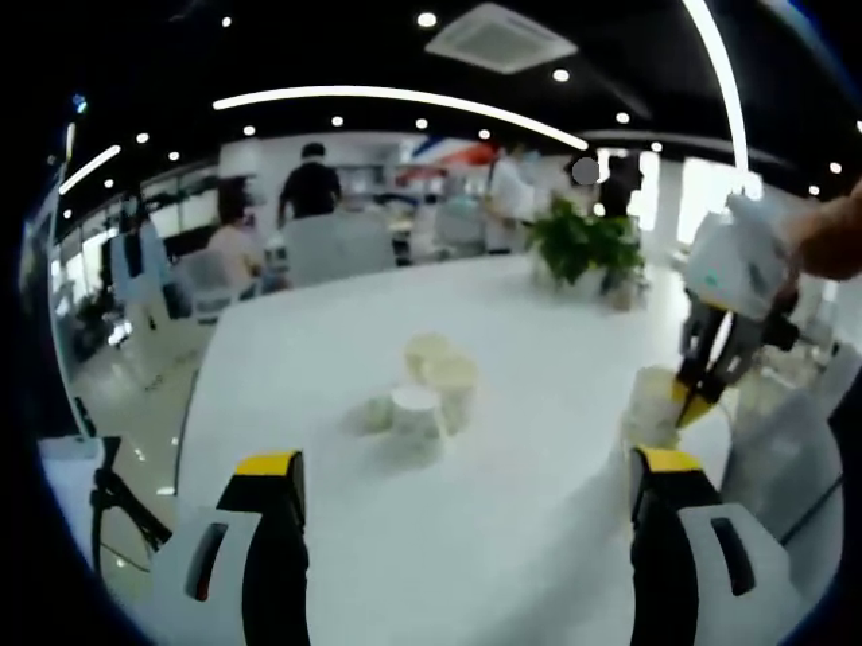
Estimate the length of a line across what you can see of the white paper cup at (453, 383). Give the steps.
Physical span ≈ 8.3 cm
Endpoints: (441, 358), (470, 416)
Span in the image = √((470 − 441)² + (416 − 358)²) = 65 px
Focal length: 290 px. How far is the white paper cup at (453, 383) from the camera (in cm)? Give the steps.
Depth = focal length × physical span / span in the image = 290 × 8.3 / 65 = 37.0 cm
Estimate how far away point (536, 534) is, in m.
0.223
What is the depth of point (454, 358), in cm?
37.5
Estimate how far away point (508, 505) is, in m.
0.259
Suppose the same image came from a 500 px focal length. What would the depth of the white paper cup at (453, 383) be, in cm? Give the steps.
Depth = focal length × physical span / span in the image = 500 × 8.3 / 65 = 63.8 cm
